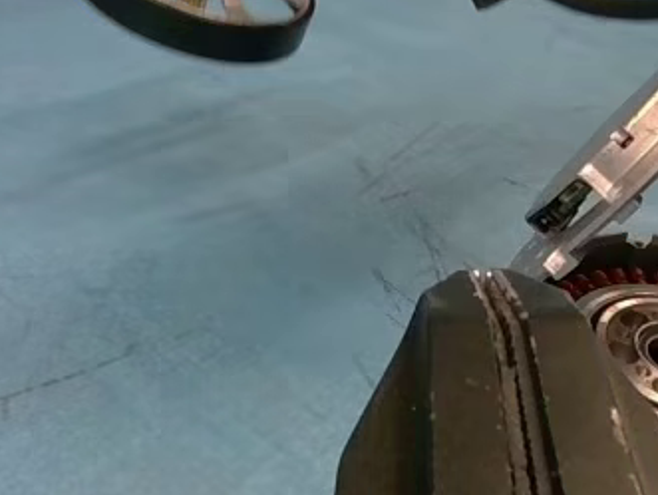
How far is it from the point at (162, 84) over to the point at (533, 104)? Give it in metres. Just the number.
0.174
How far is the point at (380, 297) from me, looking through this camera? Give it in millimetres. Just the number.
246
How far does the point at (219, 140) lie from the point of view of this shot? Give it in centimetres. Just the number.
31.9
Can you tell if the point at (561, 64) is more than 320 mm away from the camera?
yes
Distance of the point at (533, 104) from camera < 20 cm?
no
